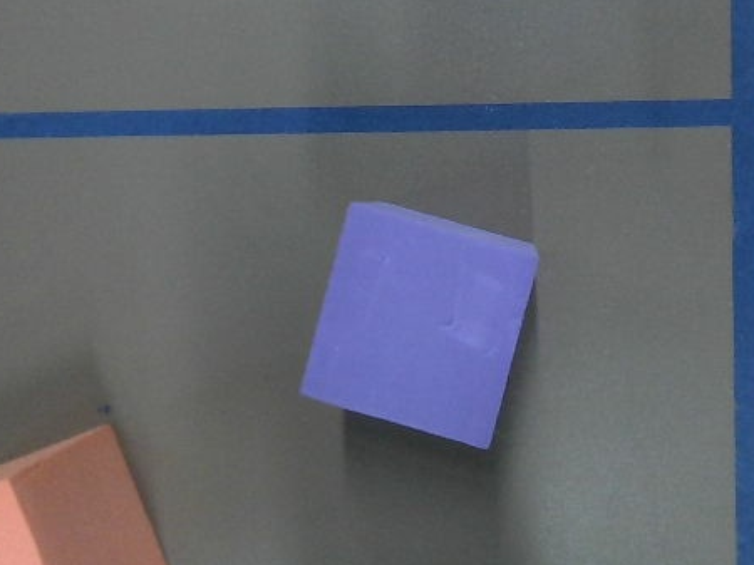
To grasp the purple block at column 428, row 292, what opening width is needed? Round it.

To fit around the purple block at column 428, row 292, the fingers should spread 2 inches.

